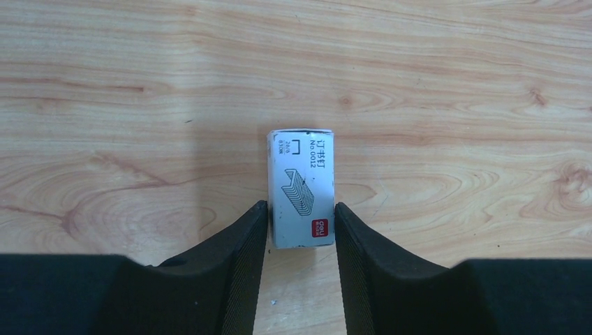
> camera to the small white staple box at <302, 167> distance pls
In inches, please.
5.3 in.
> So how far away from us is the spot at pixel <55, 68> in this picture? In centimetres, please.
12.6 cm.
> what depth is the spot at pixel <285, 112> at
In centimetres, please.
15.6 cm.
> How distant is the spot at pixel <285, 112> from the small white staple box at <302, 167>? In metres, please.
0.037 m.
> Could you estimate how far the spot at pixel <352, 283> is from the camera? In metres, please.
0.091 m.
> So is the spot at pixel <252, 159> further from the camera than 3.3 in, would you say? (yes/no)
Yes.
